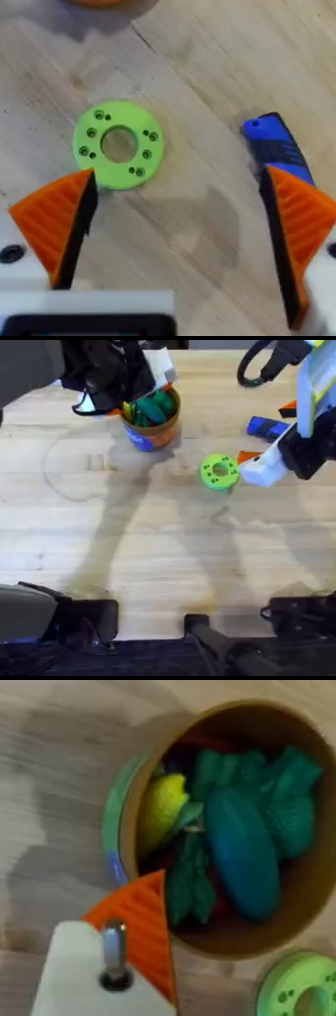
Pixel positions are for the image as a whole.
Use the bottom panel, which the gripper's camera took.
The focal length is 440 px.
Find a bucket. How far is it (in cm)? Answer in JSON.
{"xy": [325, 859], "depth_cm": 26.5}
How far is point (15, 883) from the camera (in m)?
0.283
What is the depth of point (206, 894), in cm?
24.9
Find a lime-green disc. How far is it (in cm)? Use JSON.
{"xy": [305, 993], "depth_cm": 39.4}
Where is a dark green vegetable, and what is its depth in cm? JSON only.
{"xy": [241, 850], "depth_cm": 22.7}
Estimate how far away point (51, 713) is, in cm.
27.4
